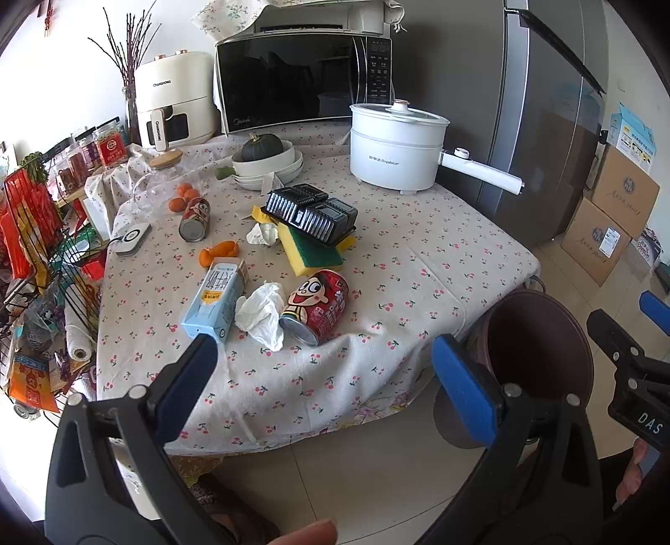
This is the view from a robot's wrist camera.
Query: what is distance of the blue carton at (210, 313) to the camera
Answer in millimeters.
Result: 270 mm.
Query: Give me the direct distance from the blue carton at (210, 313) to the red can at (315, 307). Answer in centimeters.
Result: 12.1 cm.
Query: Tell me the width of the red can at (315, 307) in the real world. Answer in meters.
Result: 0.058 m.
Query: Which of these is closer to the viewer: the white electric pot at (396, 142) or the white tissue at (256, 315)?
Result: The white tissue.
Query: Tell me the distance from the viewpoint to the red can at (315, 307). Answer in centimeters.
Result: 26.9 cm.
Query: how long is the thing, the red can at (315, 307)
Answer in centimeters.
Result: 8.8 cm.
